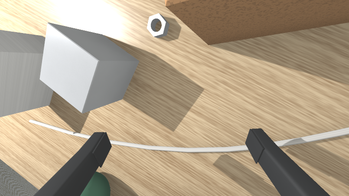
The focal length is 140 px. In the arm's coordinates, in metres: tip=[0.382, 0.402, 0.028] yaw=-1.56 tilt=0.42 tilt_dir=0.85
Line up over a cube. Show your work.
Cube: at (85, 67)
Where the gripper would land: (191, 117)
Gap right in the image ≈ -0.067 m
Gap up in the image ≈ 0.051 m
Image right, in the arm's axes = (cos(yaw), sin(yaw)) = (cos(-1.56), sin(-1.56)) = (0.011, -1.000)
Image up, in the arm's axes = (-sin(yaw), cos(yaw)) = (1.000, 0.011)
Move = gap right × image right + gap up × image up = -0.067 × (0.011, -1.000) + 0.051 × (1.000, 0.011) = (0.050, 0.068) m
Target = tip + move = (0.382, 0.402) + (0.050, 0.068) = (0.432, 0.470) m
Length of the move = √(0.050² + 0.068²) = 0.084 m
Already lined up (within 0.02 m)? 0.084 ≥ 0.02, so no
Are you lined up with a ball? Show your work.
Ball: at (94, 193)
Where the gripper would land: (191, 117)
Gap right in the image ≈ -0.111 m
Gap up in the image ≈ -0.099 m
Image right, in the arm's axes = (cos(yaw), sin(yaw)) = (cos(-1.56), sin(-1.56)) = (0.011, -1.000)
Image up, in the arm's axes = (-sin(yaw), cos(yaw)) = (1.000, 0.011)
Move = gap right × image right + gap up × image up = -0.111 × (0.011, -1.000) + (-0.099) × (1.000, 0.011) = (-0.100, 0.110) m
Target = tip + move = (0.382, 0.402) + (-0.100, 0.110) = (0.282, 0.512) m
Length of the move = √((-0.100)² + 0.110²) = 0.149 m
Lined up (within 0.02 m)? 0.149 ≥ 0.02, so no
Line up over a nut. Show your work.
Nut: at (153, 23)
Where the gripper would land: (191, 117)
Gap right in the image ≈ -0.034 m
Gap up in the image ≈ 0.086 m
Image right, in the arm's axes = (cos(yaw), sin(yaw)) = (cos(-1.56), sin(-1.56)) = (0.011, -1.000)
Image up, in the arm's axes = (-sin(yaw), cos(yaw)) = (1.000, 0.011)
Move = gap right × image right + gap up × image up = -0.034 × (0.011, -1.000) + 0.086 × (1.000, 0.011) = (0.086, 0.035) m
Target = tip + move = (0.382, 0.402) + (0.086, 0.035) = (0.468, 0.437) m
Length of the move = √(0.086² + 0.035²) = 0.093 m
Already lined up (within 0.02 m)? 0.093 ≥ 0.02, so no
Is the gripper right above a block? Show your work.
Block: at (20, 73)
Where the gripper would land: (191, 117)
Gap right in the image ≈ -0.176 m
Gap up in the image ≈ 0.045 m
Image right, in the arm's axes = (cos(yaw), sin(yaw)) = (cos(-1.56), sin(-1.56)) = (0.011, -1.000)
Image up, in the arm's axes = (-sin(yaw), cos(yaw)) = (1.000, 0.011)
Move = gap right × image right + gap up × image up = -0.176 × (0.011, -1.000) + 0.045 × (1.000, 0.011) = (0.043, 0.176) m
Target = tip + move = (0.382, 0.402) + (0.043, 0.176) = (0.425, 0.578) m
Length of the move = √(0.043² + 0.176²) = 0.181 m
Lined up (within 0.02 m)? 0.181 ≥ 0.02, so no
